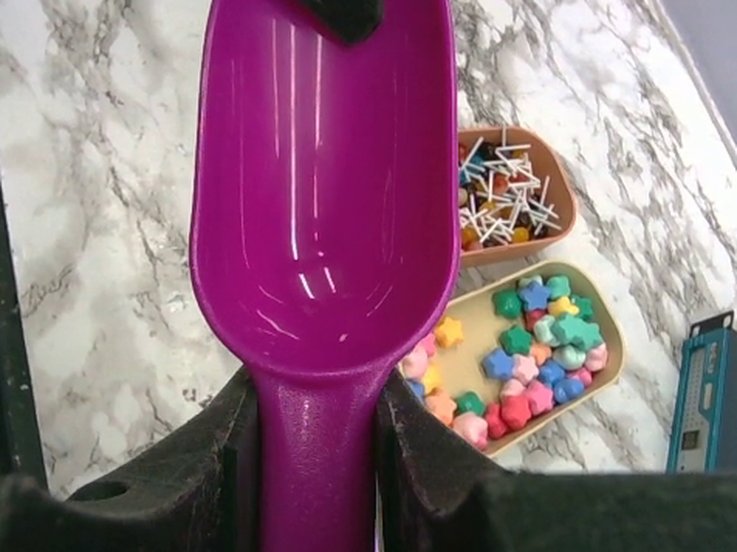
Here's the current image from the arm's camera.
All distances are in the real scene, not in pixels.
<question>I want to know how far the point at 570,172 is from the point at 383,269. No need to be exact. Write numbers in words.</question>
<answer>forty-eight centimetres</answer>
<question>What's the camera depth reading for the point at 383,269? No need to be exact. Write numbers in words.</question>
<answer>fourteen centimetres</answer>
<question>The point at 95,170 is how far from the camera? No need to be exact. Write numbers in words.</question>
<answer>thirty-nine centimetres</answer>
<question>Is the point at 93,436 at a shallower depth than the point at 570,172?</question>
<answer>yes</answer>
